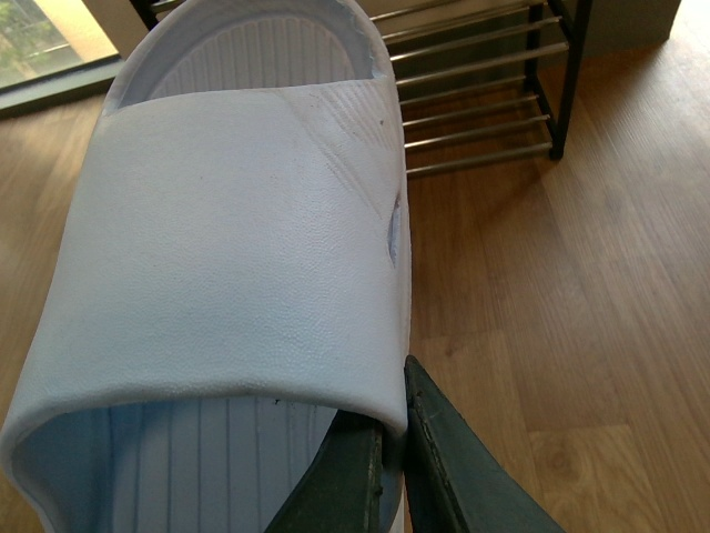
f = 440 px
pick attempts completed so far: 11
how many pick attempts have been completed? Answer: 11 attempts
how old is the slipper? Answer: Can't tell the slipper's age from a photo.
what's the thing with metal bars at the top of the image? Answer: A rack, likely for shoes
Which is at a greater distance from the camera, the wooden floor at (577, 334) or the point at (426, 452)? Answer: the wooden floor at (577, 334)
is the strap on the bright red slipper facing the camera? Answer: The strap is in view, but the slipper is white or pale, not red.
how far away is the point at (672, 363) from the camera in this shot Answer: 0.473 meters
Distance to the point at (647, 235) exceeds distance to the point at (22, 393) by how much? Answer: 0.479 meters
